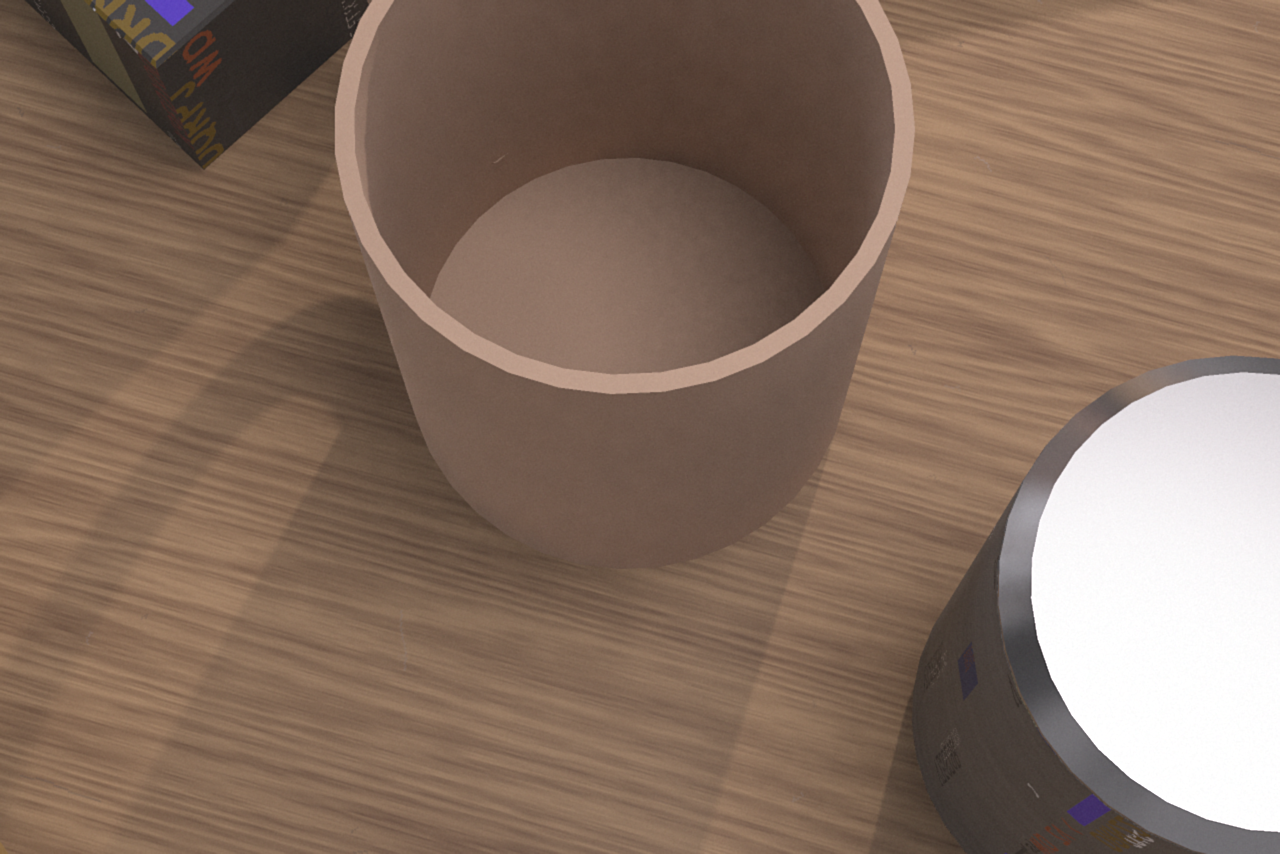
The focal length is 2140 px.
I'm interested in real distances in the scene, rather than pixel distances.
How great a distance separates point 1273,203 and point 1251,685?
0.169 metres

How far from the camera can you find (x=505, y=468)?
14.46 inches

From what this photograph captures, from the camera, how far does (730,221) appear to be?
0.432m

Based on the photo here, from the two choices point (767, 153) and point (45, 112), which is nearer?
point (767, 153)

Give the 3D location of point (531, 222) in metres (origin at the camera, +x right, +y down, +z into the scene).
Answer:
(-0.022, -0.041, 0.432)

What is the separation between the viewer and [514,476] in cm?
36.9

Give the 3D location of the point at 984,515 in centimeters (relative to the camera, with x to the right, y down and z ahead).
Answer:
(6.7, 1.7, 41.7)

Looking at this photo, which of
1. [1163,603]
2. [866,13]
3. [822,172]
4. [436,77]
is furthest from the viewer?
[822,172]

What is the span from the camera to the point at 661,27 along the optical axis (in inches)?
15.03

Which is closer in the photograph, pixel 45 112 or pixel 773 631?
pixel 773 631

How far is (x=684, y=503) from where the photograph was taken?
1.226ft

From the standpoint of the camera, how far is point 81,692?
40.7 cm

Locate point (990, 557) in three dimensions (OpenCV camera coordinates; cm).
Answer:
(5.2, 1.9, 31.8)

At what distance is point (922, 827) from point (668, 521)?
3.02 inches

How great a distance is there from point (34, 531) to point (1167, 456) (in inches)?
8.79

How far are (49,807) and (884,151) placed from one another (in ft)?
0.651

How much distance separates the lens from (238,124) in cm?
43.6

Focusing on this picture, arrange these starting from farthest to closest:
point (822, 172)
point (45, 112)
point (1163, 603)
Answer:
point (45, 112) > point (822, 172) > point (1163, 603)

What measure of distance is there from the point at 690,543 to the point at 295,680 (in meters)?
0.080

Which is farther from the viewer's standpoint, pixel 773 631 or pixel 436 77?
pixel 773 631

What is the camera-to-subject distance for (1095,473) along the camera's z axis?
305mm

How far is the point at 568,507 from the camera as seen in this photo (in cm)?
37.6

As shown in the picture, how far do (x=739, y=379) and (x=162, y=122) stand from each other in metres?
0.171
